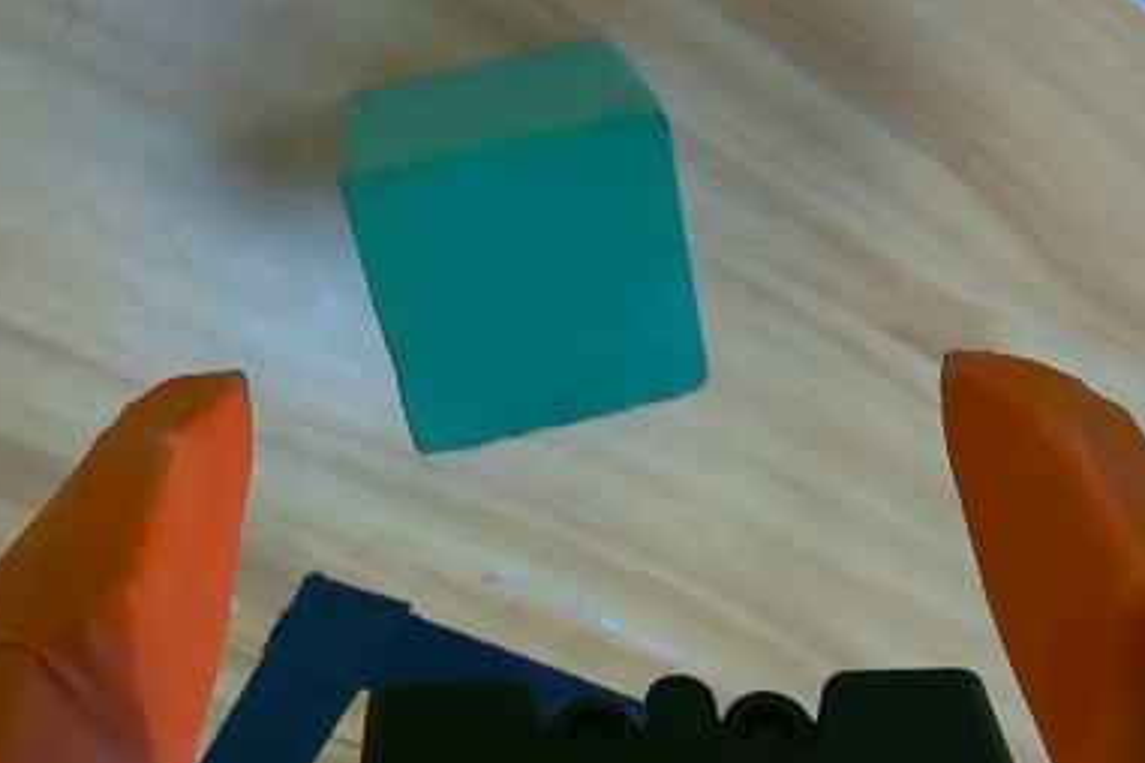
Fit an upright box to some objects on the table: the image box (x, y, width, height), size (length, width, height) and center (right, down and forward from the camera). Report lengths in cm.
- green cube: [346, 42, 360, 409]; [4.1, 3.9, 4.1]; [-0.8, -2.2, 16.6] cm

